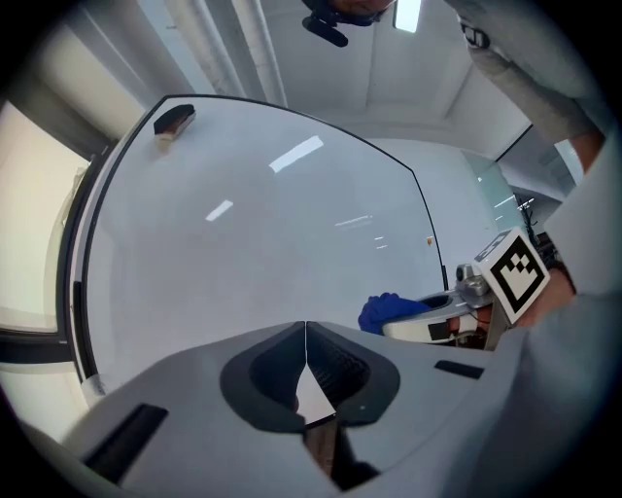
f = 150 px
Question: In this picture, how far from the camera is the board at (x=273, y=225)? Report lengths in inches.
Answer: 11.1 inches

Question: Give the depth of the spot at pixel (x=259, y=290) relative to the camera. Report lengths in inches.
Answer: 9.6 inches

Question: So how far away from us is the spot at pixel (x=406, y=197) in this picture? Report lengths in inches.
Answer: 22.4 inches

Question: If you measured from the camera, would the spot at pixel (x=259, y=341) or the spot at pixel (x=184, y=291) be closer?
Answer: The spot at pixel (x=259, y=341)

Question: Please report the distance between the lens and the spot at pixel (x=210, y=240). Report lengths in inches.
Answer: 8.9 inches

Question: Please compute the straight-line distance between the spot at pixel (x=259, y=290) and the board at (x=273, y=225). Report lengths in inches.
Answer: 5.0 inches

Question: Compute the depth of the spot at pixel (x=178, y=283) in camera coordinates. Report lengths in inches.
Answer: 7.5 inches

